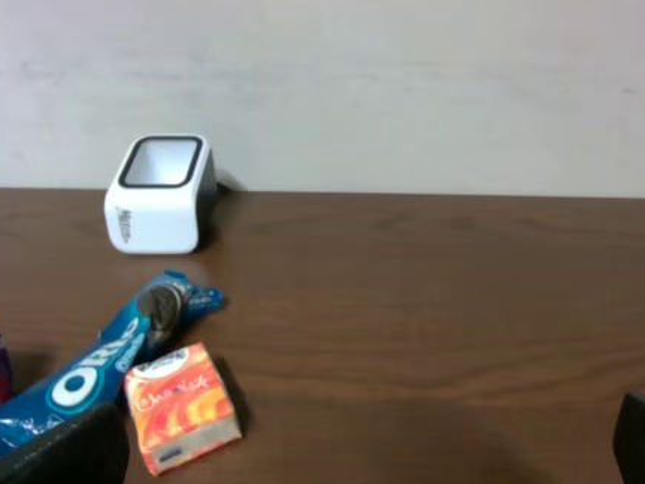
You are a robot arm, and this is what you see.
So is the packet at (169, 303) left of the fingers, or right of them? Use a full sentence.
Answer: Relative to the end effector, the packet at (169, 303) falls on the left.
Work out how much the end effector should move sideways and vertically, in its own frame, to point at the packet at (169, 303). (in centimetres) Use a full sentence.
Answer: Aligning the claw with the packet at (169, 303) in gripper coordinates takes 14.4 centimetres to the left and 10.1 centimetres down.
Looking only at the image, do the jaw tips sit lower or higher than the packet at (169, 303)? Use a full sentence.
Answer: The jaw tips are lower in the image.
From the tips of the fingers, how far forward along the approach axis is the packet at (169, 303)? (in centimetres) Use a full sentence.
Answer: Only counting the approach direction, the packet at (169, 303) is forward of the fingertip plane by 23.9 centimetres.
